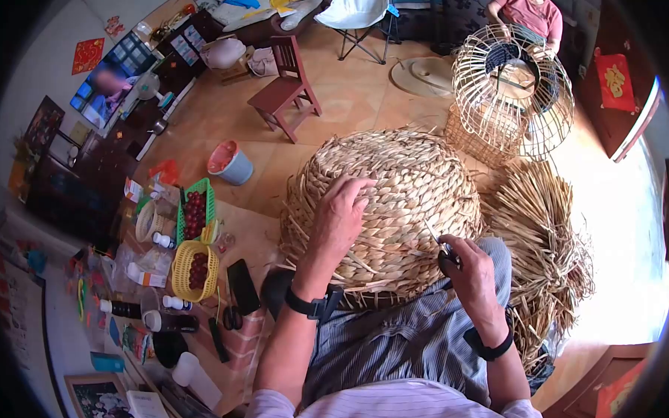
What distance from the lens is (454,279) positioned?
0.334 metres

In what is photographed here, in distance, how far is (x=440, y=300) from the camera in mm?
426

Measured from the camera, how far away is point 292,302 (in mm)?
331

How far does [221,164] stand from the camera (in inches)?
47.68

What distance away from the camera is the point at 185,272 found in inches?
25.76

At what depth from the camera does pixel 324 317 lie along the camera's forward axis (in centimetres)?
37.2

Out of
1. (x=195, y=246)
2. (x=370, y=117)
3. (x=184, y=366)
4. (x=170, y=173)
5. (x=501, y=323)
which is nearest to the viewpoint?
(x=501, y=323)

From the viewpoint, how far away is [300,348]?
30.5 cm

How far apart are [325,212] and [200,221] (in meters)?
0.606

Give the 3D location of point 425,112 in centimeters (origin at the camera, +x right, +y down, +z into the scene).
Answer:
(51.9, -54.8, 114.4)

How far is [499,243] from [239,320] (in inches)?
28.34

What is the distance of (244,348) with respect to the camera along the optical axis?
54.4 centimetres

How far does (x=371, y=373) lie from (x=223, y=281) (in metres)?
0.515

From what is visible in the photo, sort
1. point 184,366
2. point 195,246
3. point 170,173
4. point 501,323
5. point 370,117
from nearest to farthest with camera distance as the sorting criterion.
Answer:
point 501,323, point 184,366, point 195,246, point 370,117, point 170,173

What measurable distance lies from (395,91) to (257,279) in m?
1.340

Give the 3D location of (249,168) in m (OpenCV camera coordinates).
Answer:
(-0.510, -0.243, 1.295)

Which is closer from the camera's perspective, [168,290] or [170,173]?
[168,290]

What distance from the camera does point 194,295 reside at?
62.7 centimetres

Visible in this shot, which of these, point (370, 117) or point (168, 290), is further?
point (370, 117)

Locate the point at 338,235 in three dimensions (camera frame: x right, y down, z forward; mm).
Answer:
(5, 39, 337)

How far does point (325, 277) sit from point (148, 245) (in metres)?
1.031

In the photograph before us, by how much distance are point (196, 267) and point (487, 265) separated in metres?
0.821

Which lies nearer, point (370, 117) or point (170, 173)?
point (370, 117)
